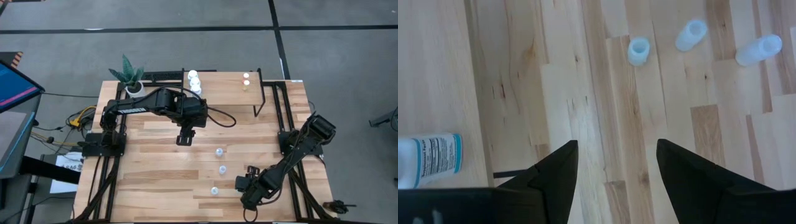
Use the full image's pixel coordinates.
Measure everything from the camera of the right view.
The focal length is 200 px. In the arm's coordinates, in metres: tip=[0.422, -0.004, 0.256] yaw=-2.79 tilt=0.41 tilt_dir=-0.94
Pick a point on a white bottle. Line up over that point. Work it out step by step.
White bottle: at (428, 160)
Where the gripper would land: (622, 131)
Error right in the image ≈ -0.192 m
Error up in the image ≈ -0.023 m
Image right, in the arm's axes = (cos(yaw), sin(yaw)) = (cos(-2.79), sin(-2.79)) = (-0.939, -0.344)
Image up, in the arm's axes = (-sin(yaw), cos(yaw)) = (0.344, -0.939)
Move = error right * image right + error up * image up = -0.192 * (-0.939, -0.344) + (-0.023) * (0.344, -0.939) = (0.172, 0.088) m
Target = tip + move = (0.422, -0.004) + (0.172, 0.088) = (0.594, 0.084) m
Distance to move = sqrt(0.172^2 + 0.088^2) = 0.193 m
Already lined up (within 0.02 m)? 0.193 >= 0.02, so no
